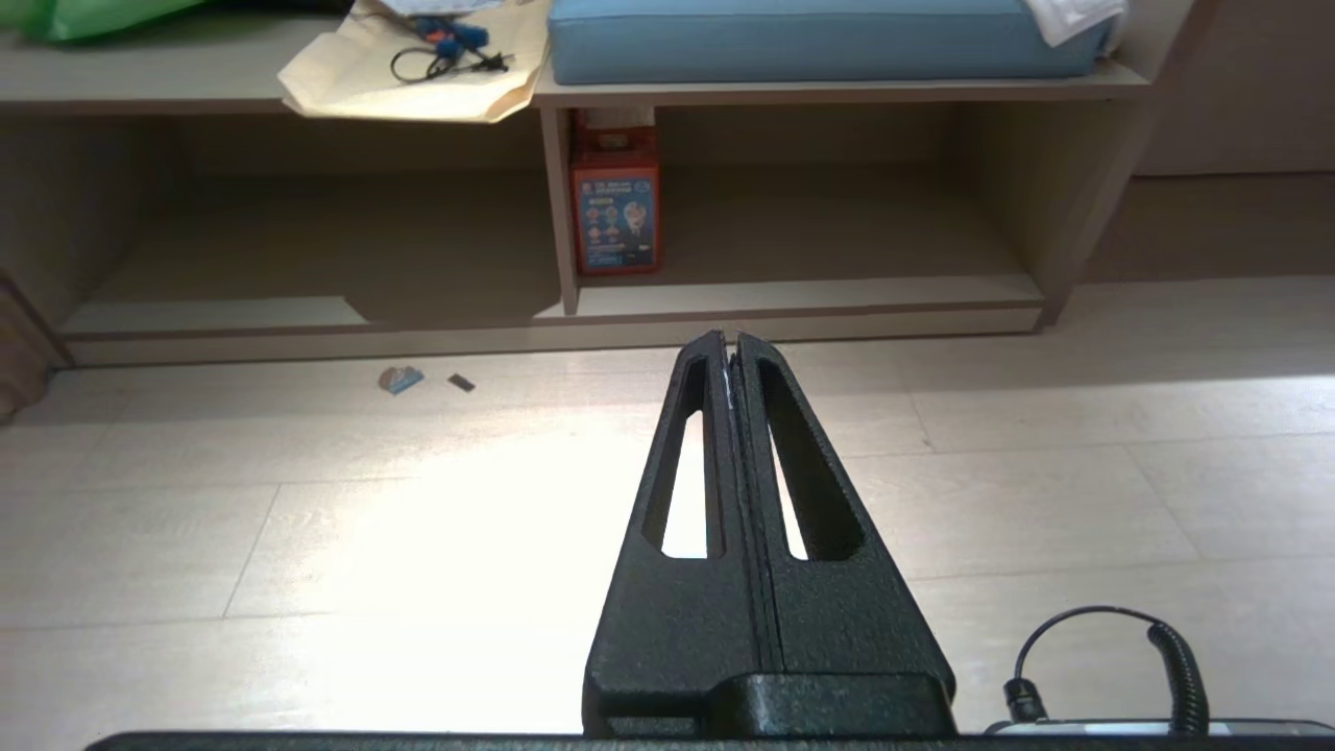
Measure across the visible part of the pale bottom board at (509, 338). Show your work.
Physical span ≈ 155.7 cm
Opposite edges: (73, 353), (1036, 320)
Span in pixels = sqrt((1036 - 73)^2 + (353 - 320)^2) = 964 px
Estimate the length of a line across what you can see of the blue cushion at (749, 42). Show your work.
Physical span ≈ 69.7 cm
Opposite edges: (551, 42), (1101, 42)
Span in pixels = 1101 - 551 = 550 px
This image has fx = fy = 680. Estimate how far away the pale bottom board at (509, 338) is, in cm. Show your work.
Depth = focal length * physical span / span in pixels = 680 * 155.7 / 964 = 109.8 cm
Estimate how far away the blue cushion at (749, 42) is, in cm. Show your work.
Depth = focal length * physical span / span in pixels = 680 * 69.7 / 550 = 86.2 cm
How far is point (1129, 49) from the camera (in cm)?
91.4
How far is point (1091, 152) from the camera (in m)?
1.00
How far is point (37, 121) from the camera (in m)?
1.00
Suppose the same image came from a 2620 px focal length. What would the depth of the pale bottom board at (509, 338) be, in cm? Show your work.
Depth = focal length * physical span / span in pixels = 2620 * 155.7 / 964 = 423.2 cm
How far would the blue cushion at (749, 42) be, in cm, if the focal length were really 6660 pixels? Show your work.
Depth = focal length * physical span / span in pixels = 6660 * 69.7 / 550 = 844.0 cm
